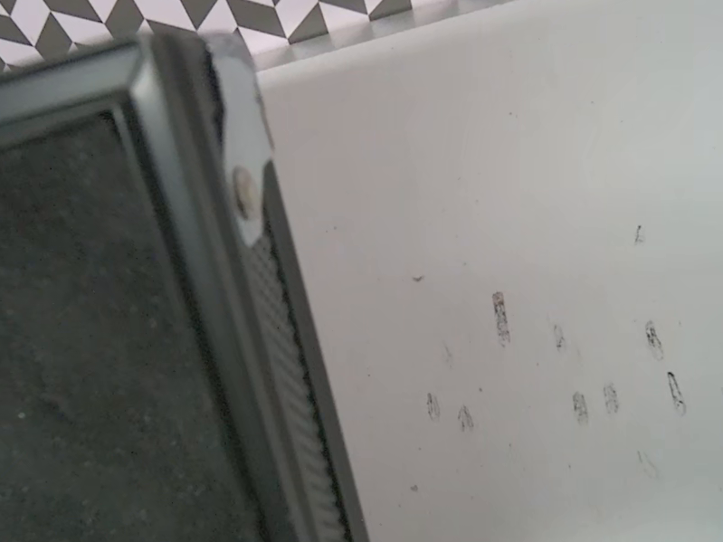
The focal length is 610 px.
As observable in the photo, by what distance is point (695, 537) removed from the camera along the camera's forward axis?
19.8 centimetres

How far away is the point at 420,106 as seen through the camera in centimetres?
29.5

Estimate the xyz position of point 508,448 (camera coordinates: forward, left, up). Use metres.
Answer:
(0.217, -0.049, -0.057)

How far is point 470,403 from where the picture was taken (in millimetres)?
227

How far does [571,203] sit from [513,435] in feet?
0.300

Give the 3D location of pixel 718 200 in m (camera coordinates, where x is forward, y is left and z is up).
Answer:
(0.246, -0.128, 0.024)

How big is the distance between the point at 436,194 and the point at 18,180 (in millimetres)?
220

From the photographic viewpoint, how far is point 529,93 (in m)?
0.285

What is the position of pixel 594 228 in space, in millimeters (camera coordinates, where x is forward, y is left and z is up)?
(249, -87, 15)

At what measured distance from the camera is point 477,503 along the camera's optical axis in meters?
0.210

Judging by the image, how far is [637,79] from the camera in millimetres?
278

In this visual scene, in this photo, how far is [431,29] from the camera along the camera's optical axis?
314 millimetres

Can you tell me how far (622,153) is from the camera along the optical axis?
263mm

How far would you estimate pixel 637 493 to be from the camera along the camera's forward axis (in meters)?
0.206
